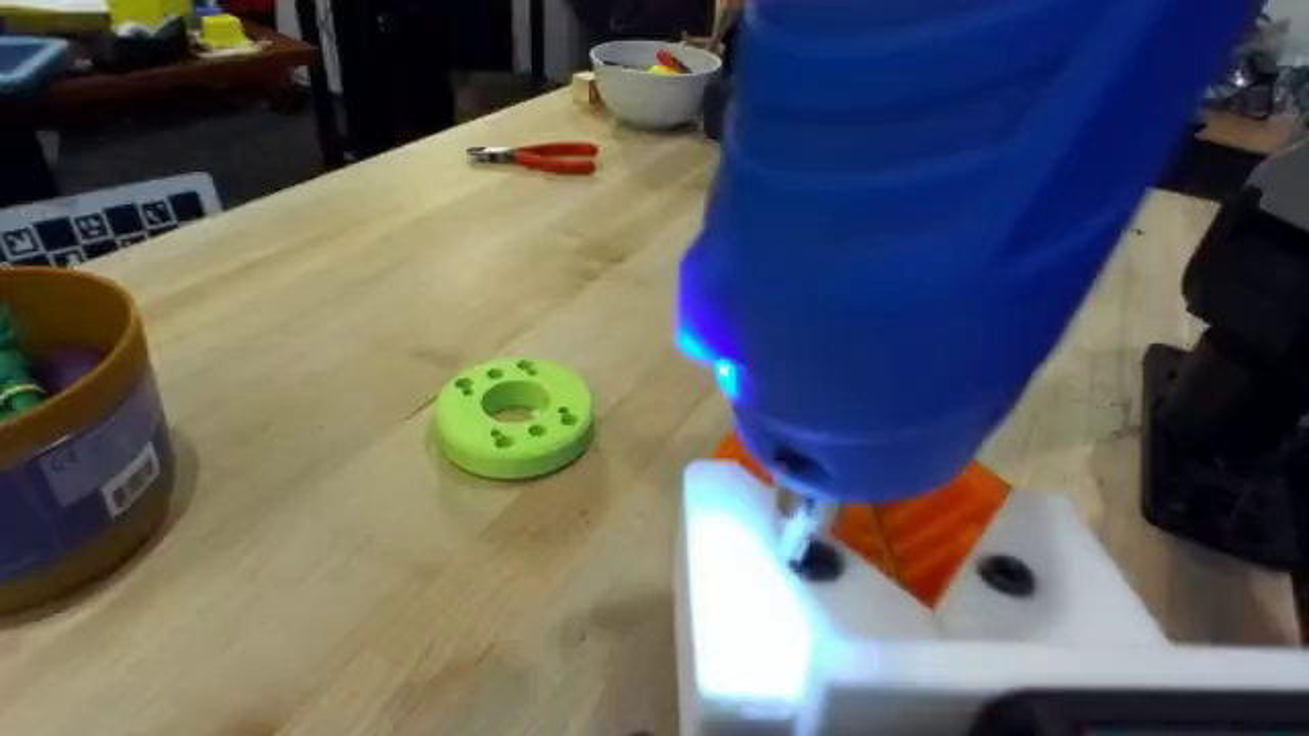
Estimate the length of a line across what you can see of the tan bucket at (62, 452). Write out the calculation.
Physical size ≈ 14.3 cm
Opposite edges: (87, 272), (87, 583)
Size in the image = 583 − 272 = 311 px
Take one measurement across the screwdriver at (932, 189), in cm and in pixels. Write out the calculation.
Physical size ≈ 5.1 cm
Opposite edges: (734, 75), (1090, 281)
Size in the image = √((1090 − 734)² + (281 − 75)²) = 411 px
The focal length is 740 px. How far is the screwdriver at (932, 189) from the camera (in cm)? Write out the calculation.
Depth = focal length × physical size / size in the image = 740 × 5.1 / 411 = 9.2 cm
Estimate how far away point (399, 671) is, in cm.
30.6
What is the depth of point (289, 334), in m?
0.493
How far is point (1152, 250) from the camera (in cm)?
70.1
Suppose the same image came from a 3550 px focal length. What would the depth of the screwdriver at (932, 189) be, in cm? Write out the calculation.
Depth = focal length × physical size / size in the image = 3550 × 5.1 / 411 = 44.1 cm
